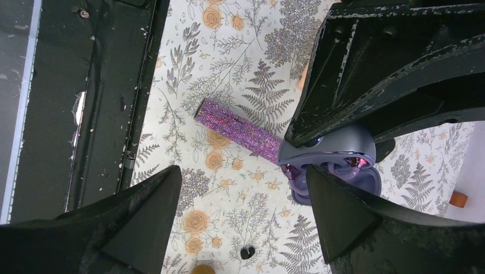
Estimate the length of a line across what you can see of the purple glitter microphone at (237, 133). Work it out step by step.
True size: about 3.7 cm
Edge pixels: (233, 141), (246, 119)
Size in pixels = sqrt((246 - 233)^2 + (141 - 119)^2) = 26 px
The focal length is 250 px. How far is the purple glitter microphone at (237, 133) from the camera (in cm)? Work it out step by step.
Depth = focal length * true size / size in pixels = 250 * 3.7 / 26 = 35.6 cm
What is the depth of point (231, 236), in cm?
42.7
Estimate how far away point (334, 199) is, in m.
0.103
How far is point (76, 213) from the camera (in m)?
0.078
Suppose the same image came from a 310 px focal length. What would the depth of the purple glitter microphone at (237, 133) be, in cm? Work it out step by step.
Depth = focal length * true size / size in pixels = 310 * 3.7 / 26 = 44.1 cm
